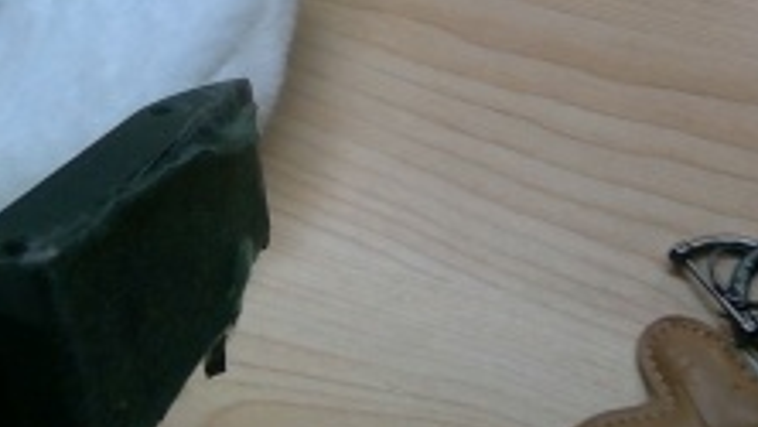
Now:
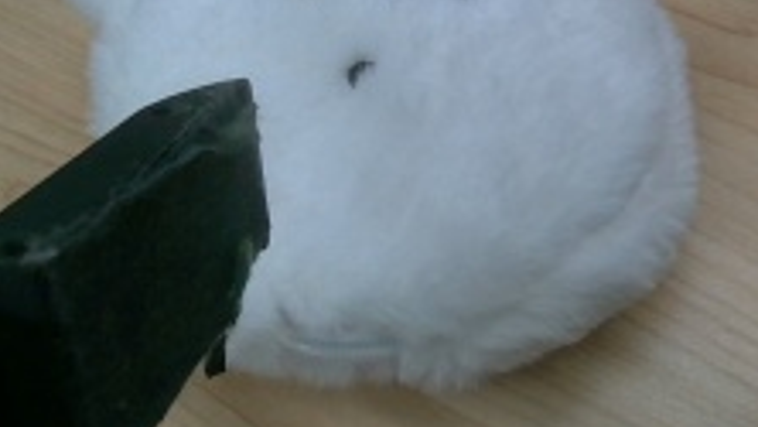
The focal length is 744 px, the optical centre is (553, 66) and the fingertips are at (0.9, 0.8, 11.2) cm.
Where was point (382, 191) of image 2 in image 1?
out of view
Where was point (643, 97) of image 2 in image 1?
[224, 4]
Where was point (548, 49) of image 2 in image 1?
out of view
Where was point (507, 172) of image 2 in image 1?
[88, 69]
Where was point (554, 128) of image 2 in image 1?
[136, 32]
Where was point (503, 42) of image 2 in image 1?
out of view
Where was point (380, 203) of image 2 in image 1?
out of view
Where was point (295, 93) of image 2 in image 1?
out of view
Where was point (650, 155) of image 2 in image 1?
[225, 48]
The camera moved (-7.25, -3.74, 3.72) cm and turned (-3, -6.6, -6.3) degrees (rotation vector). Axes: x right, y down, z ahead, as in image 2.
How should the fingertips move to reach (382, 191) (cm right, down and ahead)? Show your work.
Match in image 1: out of view, so can't triangulate
Estimated depth: about 13.8 cm
Right of the camera = (x - centre x) * depth / focal length = (382 - 553) * 13.8 / 744 = -3.2 cm
Down from the camera = (y - centre y) * depth / focal length = (191 - 66) * 13.8 / 744 = 2.3 cm
From the fingertips = (right, down, depth) - fingertips = (-3.2, 2.3, 13.8) - (0.9, 0.8, 11.2) = (-4.1, 1.5, 2.6) cm
Would closing now pinch that exact spot? no
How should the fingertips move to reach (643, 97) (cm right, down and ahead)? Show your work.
Match in image 1: (224, 4)
Lens distortion: small
With the camera's turn undone = (224, 4) rotated by (3, 6.6, 6.3) degrees = (330, -62)
Parallax in x = 330 - 643 = -313 px
Pixels from centre = 330 - 553 = -223 px
Depth = (focal length * move right - pixels from centre * move ahead) / parallax = (744 * (-7.25) - (-223) * 3.72) / (-313) = (-5394 - (-829.56)) / (-313) = -4564.44 / (-313) = 14.6 cm
Right of the camera = (x - centre x) * depth / focal length = (643 - 553) * 14.6 / 744 = 1.8 cm
Down from the camera = (y - centre y) * depth / focal length = (97 - 66) * 14.6 / 744 = 0.6 cm
From the fingertips = (right, down, depth) - fingertips = (1.8, 0.6, 14.6) - (0.9, 0.8, 11.2) = (0.9, -0.2, 3.4) cm
Would closing now pinch that exact spot? no
